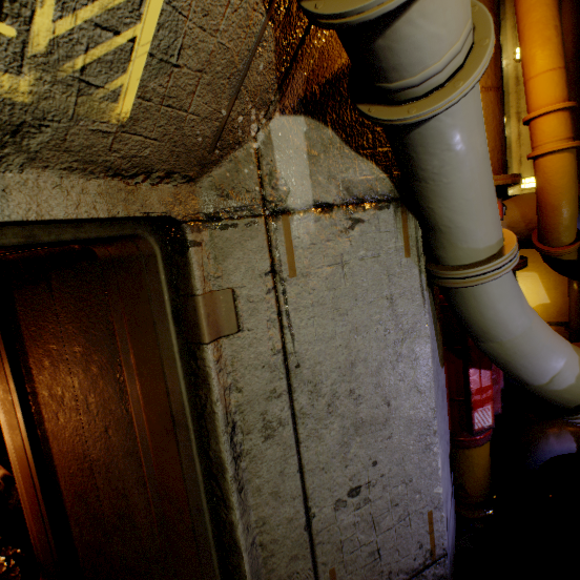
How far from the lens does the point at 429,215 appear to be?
1.56 meters

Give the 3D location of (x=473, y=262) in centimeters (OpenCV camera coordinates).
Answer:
(90, -14, 162)

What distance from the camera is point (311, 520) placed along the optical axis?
5.42ft

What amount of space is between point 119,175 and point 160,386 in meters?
0.84

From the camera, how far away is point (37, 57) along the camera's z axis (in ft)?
2.16

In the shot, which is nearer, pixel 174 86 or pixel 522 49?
pixel 174 86

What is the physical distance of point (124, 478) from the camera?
1.80 metres

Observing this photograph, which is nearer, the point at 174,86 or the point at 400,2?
the point at 400,2

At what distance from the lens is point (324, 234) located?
1507 mm

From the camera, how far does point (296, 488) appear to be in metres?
1.60

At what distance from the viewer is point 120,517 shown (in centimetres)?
191

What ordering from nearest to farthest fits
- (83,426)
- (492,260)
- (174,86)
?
1. (174,86)
2. (492,260)
3. (83,426)

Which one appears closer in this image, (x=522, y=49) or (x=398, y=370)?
(x=398, y=370)

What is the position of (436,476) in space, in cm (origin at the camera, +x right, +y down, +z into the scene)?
(84, 106, 197)

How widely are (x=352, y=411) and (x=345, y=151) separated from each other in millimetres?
1240

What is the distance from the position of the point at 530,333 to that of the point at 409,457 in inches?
36.5

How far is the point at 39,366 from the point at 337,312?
1757 millimetres

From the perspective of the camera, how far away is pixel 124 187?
1.01 metres

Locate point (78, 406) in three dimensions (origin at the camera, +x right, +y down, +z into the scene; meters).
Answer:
(-1.15, 0.62, 1.88)

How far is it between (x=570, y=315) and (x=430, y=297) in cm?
287

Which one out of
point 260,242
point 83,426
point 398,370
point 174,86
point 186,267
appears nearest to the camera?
point 174,86

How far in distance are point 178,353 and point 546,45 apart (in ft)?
9.94

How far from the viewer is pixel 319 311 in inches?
60.7
